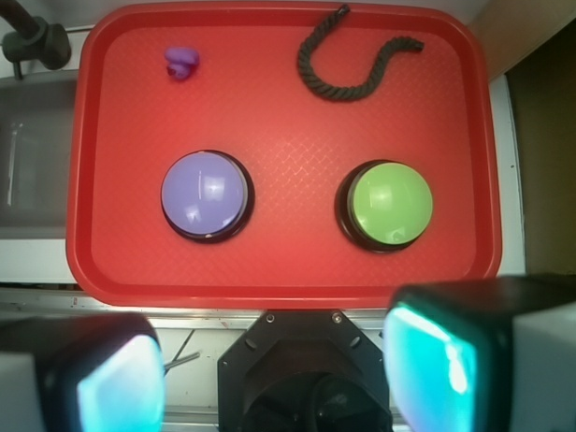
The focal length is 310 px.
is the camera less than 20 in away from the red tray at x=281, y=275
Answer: Yes
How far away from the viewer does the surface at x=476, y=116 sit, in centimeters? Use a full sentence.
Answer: The range from the camera to the surface at x=476, y=116 is 30.7 cm.
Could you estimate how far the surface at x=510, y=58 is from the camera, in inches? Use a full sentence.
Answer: The camera is separated from the surface at x=510, y=58 by 11.2 in.
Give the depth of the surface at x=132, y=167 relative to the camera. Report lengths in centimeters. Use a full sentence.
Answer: The depth of the surface at x=132, y=167 is 29.1 cm.
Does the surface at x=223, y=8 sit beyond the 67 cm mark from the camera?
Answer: No
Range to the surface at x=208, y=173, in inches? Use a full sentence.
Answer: Relative to the camera, the surface at x=208, y=173 sits at a depth of 9.7 in.
